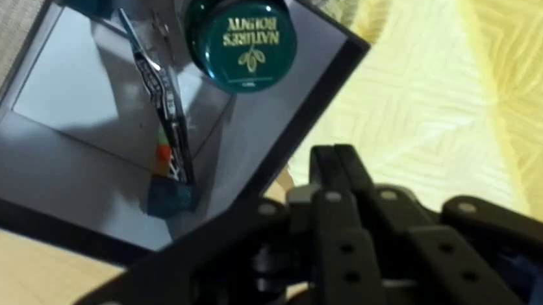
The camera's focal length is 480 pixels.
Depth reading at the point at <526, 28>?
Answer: I'd say 13.6 in.
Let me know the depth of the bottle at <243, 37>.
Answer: Looks like 7.3 in.
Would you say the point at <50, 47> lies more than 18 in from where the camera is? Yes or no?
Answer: No.
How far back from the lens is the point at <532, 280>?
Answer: I'd estimate 4.4 in.
